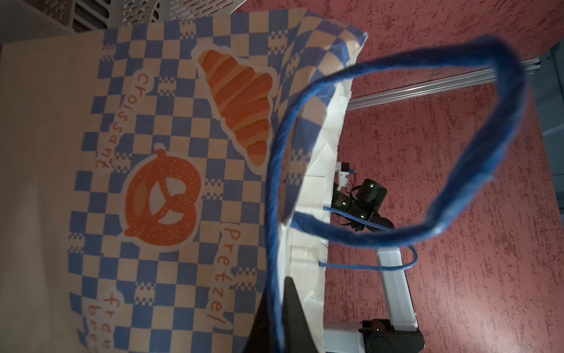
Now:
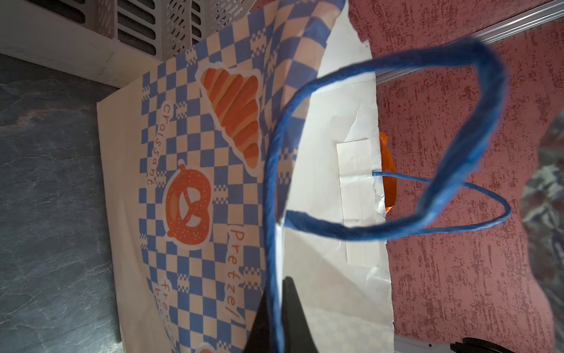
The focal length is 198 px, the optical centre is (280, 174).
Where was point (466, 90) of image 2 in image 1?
[375, 132]
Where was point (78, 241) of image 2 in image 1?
out of view
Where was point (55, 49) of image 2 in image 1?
out of view
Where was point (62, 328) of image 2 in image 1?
out of view
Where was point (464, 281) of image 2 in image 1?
[370, 283]
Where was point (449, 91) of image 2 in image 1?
[365, 131]
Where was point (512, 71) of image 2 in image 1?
[402, 124]
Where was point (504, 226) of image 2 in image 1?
hidden
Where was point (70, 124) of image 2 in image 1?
out of view
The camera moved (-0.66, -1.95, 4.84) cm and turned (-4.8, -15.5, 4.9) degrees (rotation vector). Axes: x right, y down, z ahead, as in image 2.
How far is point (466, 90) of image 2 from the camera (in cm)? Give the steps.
In image 1: (375, 132)
Lens distortion: small
Without the rotation = (375, 132) rotated by (4.8, 15.5, -4.9) degrees = (451, 92)
Disparity in x = 451 - 466 = -15 px
Pixels from centre = 451 - 280 = 171 px
Depth = (focal length * move right - pixels from centre * move ahead) / disparity = (198 * (-0.66) - 171 * 4.84) / (-15) = (-130.68 - 827.64) / (-15) = -958.32 / (-15) = 63.9 cm
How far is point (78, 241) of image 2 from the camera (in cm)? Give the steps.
In image 1: out of view, so can't triangulate
Estimated depth ~ 22.4 cm
